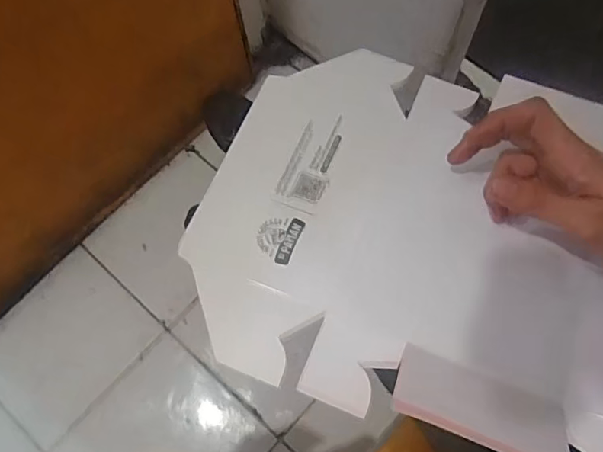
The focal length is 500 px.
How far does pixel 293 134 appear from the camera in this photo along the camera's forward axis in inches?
16.39

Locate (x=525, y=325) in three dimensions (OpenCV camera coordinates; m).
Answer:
(0.157, 0.070, 0.343)

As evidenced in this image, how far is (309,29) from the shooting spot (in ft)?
3.359

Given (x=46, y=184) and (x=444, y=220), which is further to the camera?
(x=46, y=184)

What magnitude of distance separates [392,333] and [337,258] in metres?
0.068

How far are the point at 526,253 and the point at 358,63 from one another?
209 millimetres

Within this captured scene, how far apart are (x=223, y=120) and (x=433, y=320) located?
2.199ft

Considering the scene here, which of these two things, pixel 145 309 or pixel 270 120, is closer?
pixel 270 120

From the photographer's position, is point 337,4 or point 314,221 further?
point 337,4

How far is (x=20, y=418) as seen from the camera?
3.020 ft

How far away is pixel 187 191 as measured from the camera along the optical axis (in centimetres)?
107.3

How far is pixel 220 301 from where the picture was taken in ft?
1.183

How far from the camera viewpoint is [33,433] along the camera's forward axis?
91.6cm

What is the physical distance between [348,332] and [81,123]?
2.260ft

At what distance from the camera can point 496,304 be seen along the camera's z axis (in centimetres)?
35.0

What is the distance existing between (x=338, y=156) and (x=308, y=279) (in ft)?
0.339

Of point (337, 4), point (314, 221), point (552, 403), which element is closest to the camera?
point (552, 403)

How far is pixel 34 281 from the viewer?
0.970 metres

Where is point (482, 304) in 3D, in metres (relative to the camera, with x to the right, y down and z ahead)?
(0.128, 0.056, 0.350)

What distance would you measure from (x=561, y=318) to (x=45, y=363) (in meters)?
0.919

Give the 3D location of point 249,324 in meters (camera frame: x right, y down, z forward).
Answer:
(-0.036, 0.070, 0.354)

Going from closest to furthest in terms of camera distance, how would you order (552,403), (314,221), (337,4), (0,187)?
1. (552,403)
2. (314,221)
3. (0,187)
4. (337,4)

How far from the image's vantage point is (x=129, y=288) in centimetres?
100.7
